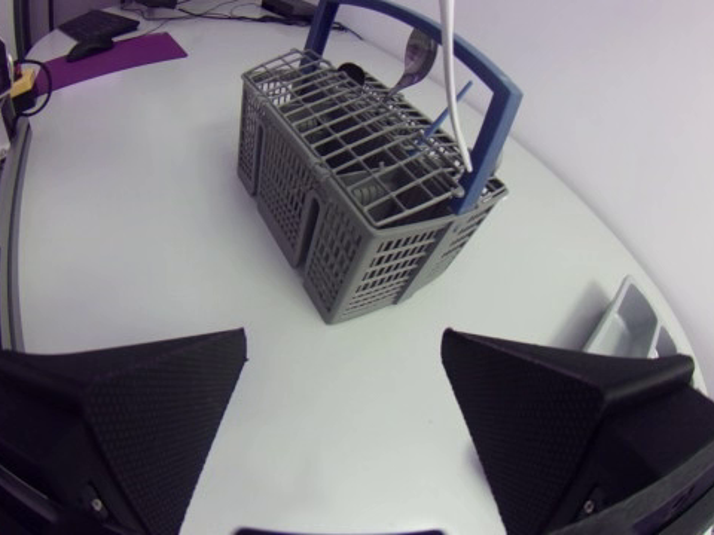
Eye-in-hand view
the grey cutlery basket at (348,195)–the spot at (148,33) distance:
87.4 cm
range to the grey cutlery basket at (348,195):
19.0 cm
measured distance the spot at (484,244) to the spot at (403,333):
18.1 cm
